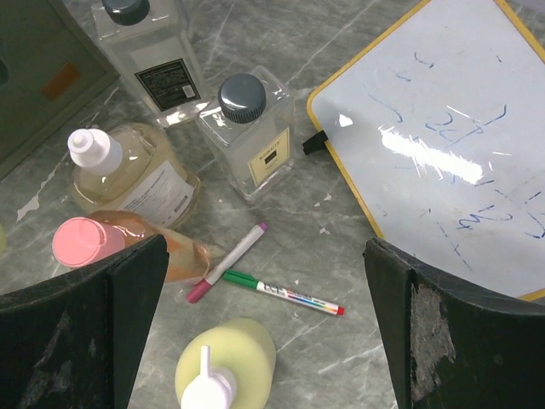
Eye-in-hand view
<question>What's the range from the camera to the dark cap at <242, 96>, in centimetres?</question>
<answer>About 24.6 cm from the camera.</answer>
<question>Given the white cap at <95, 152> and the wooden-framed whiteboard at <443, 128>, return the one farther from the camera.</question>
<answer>I think the wooden-framed whiteboard.</answer>
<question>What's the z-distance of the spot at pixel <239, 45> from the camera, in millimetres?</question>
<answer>Depth: 468 mm.</answer>
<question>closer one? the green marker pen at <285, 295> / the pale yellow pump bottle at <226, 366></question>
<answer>The pale yellow pump bottle is closer.</answer>
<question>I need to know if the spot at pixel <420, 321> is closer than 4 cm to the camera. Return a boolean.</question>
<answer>false</answer>
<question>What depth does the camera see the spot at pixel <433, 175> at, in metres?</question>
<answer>Roughly 0.340 m from the viewpoint.</answer>
